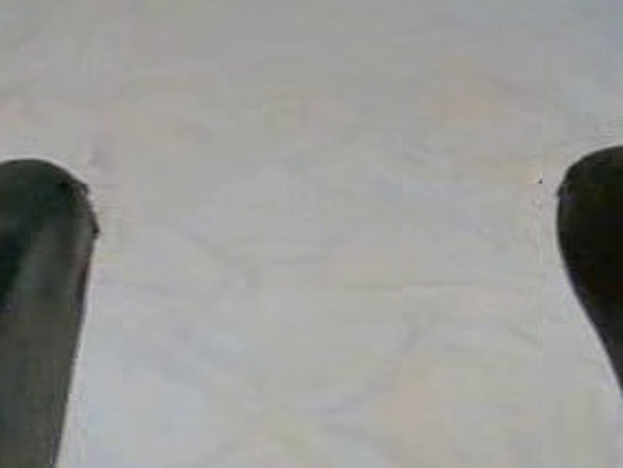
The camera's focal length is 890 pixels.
Input: Is it the surface at [381, 68] or the surface at [464, 383] that's closer to the camera?
Output: The surface at [464, 383]
Input: Find the distance between the surface at [189, 403] and the camera. Use inches.
Output: Approx. 17.0in
Input: What's the camera depth reading for the surface at [263, 200], in inches?
Output: Approx. 24.1in
Input: Camera-to-surface at [18, 25] range, in inches?
Output: Approx. 40.2in
Input: Estimate the distance that separates the surface at [221, 331] and the surface at [263, 200]. Use inches.
Output: Approx. 6.1in
Input: From where the camera is, is the surface at [33, 18] the more distant one compared to the surface at [221, 331]? (yes/no)
Output: Yes
